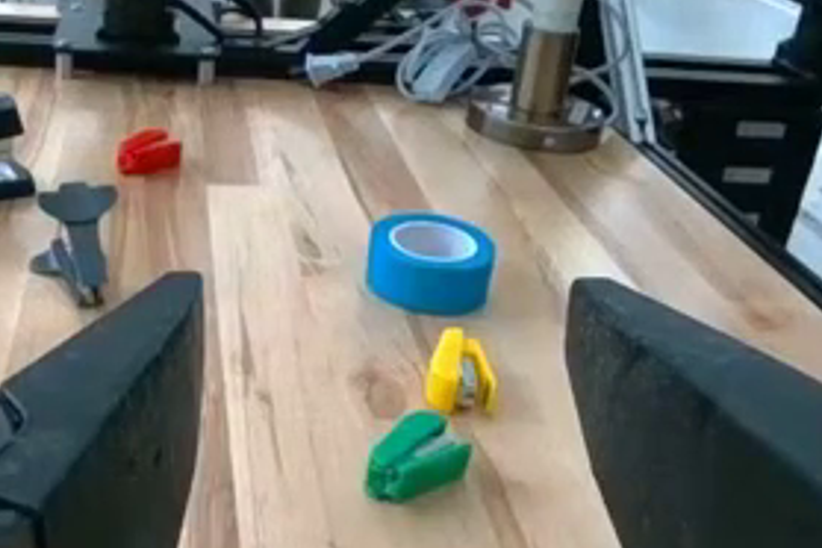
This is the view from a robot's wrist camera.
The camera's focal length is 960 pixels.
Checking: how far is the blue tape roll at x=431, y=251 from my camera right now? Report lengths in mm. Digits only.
475
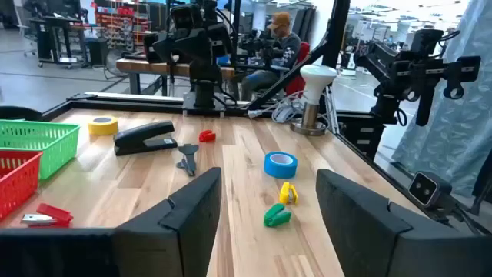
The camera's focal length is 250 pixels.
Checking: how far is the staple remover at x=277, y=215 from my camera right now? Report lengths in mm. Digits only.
336
